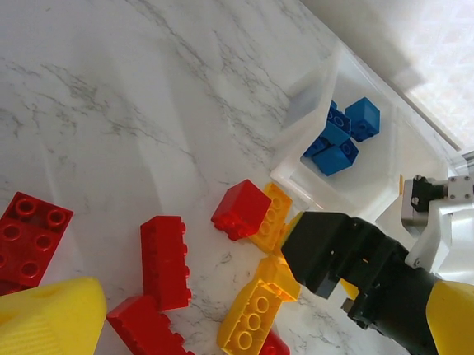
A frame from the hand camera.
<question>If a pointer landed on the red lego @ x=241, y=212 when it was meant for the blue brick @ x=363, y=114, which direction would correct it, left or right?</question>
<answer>Right</answer>
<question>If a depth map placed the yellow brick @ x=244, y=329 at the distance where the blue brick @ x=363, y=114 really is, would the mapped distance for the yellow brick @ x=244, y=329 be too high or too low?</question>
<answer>Too high</answer>
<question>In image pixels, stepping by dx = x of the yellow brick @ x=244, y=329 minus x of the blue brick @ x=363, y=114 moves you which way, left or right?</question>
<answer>Left</answer>
